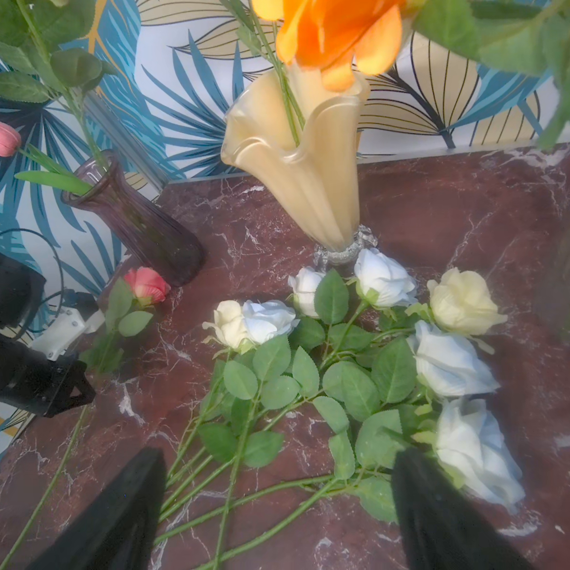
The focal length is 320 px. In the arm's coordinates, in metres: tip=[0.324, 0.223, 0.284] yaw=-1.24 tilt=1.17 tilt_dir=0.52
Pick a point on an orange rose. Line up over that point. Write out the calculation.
Orange rose: at (332, 30)
Where the gripper would land: (395, 523)
Offset right in the picture ≈ 0.044 m, after correcting for the viewing angle (in raw pixels, the point is left of the landing spot)
Offset up in the picture ≈ 0.096 m
Picture right, in the arm's axes = (cos(yaw), sin(yaw)) = (cos(-1.24), sin(-1.24)) = (0.325, -0.946)
Picture up, in the arm's axes = (-sin(yaw), cos(yaw)) = (0.946, 0.325)
Move = offset right · picture right + offset up · picture up = 0.044 · (0.325, -0.946) + 0.096 · (0.946, 0.325) = (0.105, -0.010) m
New position = tip + move = (0.324, 0.223) + (0.105, -0.010) = (0.429, 0.213) m
Distance to move = √(0.105² + (-0.010)²) = 0.105 m
Lined up before the move (within 0.02 m)? 0.105 ≥ 0.02, so no
